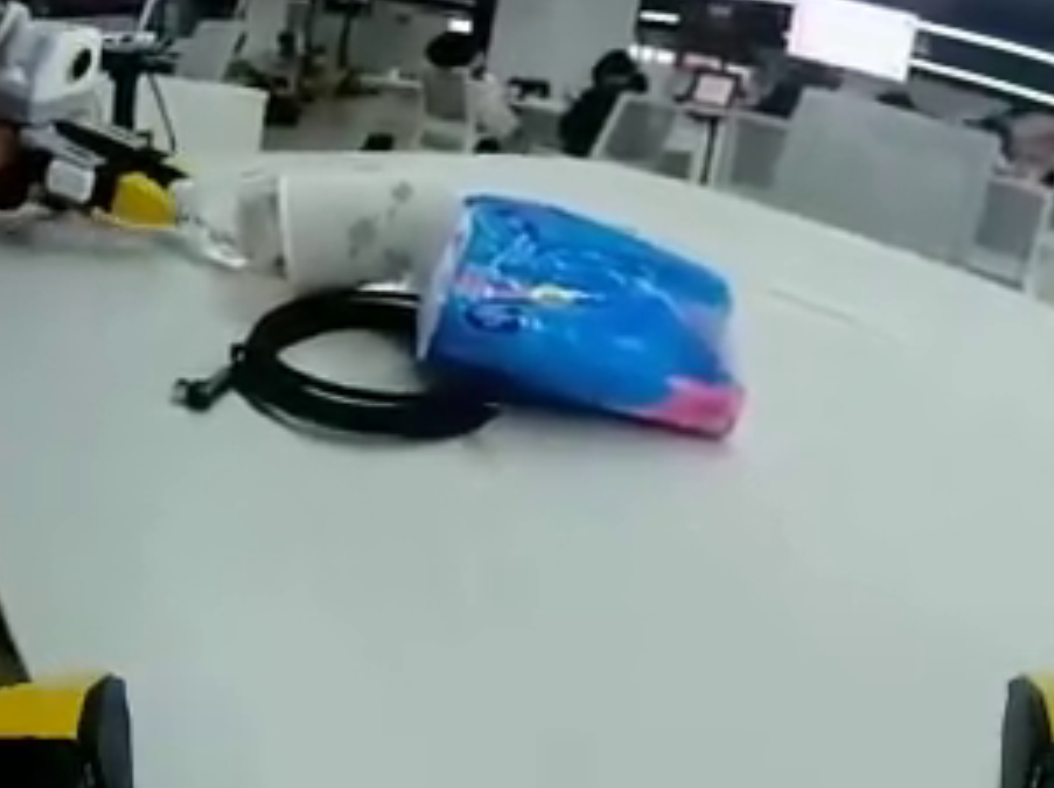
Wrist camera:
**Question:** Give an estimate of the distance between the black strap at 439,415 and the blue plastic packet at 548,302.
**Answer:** 6.4 centimeters

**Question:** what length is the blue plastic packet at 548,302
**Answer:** 12.7 centimeters

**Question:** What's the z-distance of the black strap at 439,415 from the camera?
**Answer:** 27.8 centimeters

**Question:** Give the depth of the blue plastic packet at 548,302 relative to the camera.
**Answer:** 30.0 centimeters

